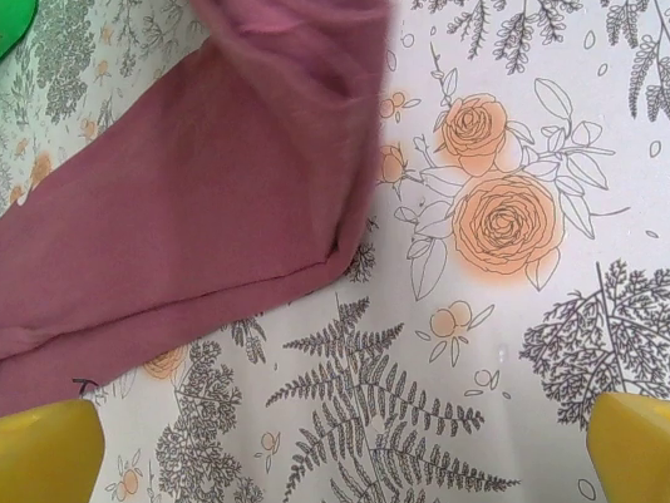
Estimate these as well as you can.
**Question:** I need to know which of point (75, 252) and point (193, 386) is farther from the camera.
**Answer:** Point (75, 252).

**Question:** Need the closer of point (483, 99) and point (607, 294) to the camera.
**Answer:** Point (607, 294).

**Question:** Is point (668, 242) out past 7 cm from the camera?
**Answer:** Yes.

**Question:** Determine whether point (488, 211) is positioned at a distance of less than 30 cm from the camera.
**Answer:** Yes.

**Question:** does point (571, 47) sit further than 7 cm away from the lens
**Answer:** Yes.

